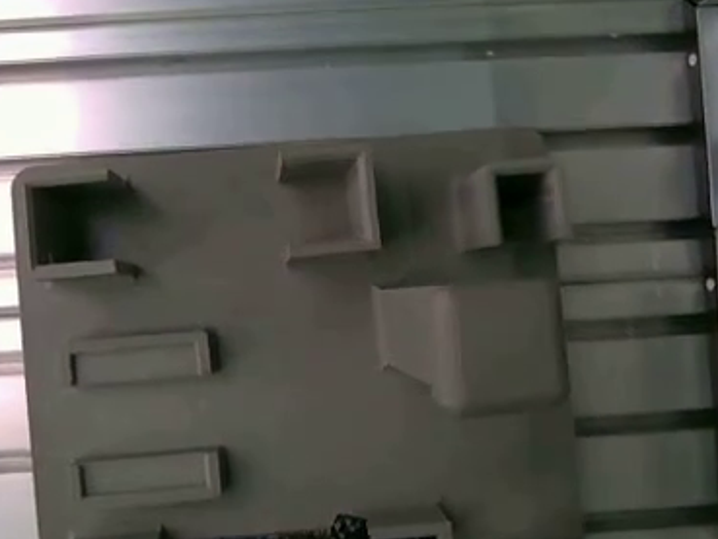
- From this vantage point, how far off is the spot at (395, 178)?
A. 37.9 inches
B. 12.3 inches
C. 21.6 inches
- B. 12.3 inches
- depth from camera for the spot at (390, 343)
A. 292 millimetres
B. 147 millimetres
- A. 292 millimetres
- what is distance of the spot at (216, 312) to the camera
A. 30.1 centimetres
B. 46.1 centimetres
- A. 30.1 centimetres
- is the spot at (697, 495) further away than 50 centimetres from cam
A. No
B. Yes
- A. No
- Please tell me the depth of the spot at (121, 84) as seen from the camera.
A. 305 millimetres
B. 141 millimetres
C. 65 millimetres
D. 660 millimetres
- A. 305 millimetres
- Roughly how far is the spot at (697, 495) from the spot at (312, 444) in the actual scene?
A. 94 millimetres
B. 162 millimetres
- B. 162 millimetres
